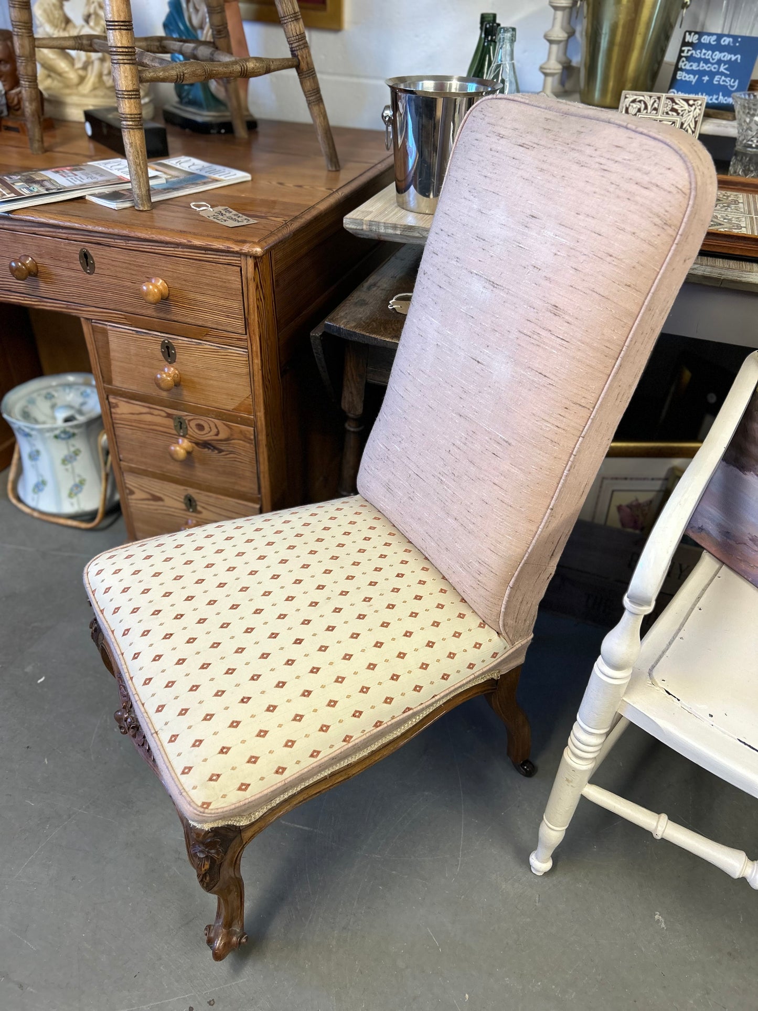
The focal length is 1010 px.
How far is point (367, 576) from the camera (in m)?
1.42
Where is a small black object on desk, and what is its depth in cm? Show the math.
Pixel: (112, 131)
Endpoints: (84, 120), (168, 146)
Apparent size = √((168 - 84)² + (146 - 120)²) = 88 px
True size ≈ 16.0 cm
Depth = focal length · true size / apparent size = 1010 · 16.0 / 88 = 183.6 cm
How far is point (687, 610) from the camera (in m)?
1.42
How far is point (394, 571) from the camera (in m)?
1.43
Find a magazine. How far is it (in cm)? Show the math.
Pixel: (174, 181)
Endpoints: (89, 199), (248, 173)
Apparent size = √((248 - 89)² + (199 - 173)²) = 161 px
True size ≈ 27.8 cm
Depth = focal length · true size / apparent size = 1010 · 27.8 / 161 = 174.4 cm
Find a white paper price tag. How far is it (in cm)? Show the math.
Pixel: (222, 215)
Endpoints: (190, 206), (254, 223)
Apparent size = √((254 - 190)² + (223 - 206)²) = 66 px
True size ≈ 10.4 cm
Depth = focal length · true size / apparent size = 1010 · 10.4 / 66 = 159.2 cm
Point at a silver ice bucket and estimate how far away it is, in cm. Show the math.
Pixel: (427, 131)
Endpoints: (405, 209), (444, 76)
Apparent size = √((444 - 405)² + (209 - 76)²) = 139 px
True size ≈ 21.3 cm
Depth = focal length · true size / apparent size = 1010 · 21.3 / 139 = 154.8 cm
